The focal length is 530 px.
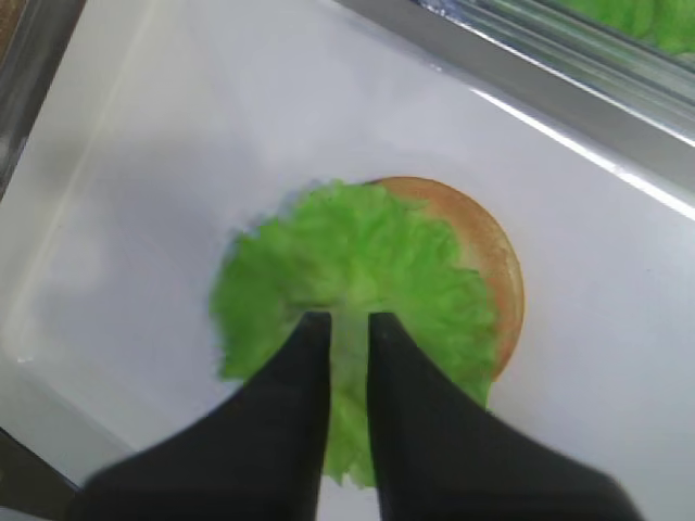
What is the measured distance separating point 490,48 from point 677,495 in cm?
18.5

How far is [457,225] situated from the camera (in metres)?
0.20

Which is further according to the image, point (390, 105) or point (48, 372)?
point (48, 372)

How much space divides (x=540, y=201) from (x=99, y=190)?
200mm

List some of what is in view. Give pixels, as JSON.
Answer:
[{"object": "lettuce", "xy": [348, 249]}]

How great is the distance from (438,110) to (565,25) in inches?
2.85

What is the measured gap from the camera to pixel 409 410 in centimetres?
7.6

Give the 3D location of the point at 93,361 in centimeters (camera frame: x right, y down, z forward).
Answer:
(-12.6, 5.8, 26.3)

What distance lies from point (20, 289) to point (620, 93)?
0.914 feet

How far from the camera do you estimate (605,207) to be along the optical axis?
204 mm

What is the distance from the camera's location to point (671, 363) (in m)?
0.20

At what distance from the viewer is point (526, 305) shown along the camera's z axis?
0.701 ft

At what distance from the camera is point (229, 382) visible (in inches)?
9.67

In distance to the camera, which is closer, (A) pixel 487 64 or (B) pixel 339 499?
(A) pixel 487 64

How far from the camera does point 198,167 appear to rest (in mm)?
241

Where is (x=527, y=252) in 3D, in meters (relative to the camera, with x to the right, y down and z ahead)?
(0.070, 0.003, 0.212)

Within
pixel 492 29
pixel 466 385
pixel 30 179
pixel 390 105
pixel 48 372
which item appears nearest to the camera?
pixel 492 29

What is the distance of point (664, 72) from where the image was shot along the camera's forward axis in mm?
149
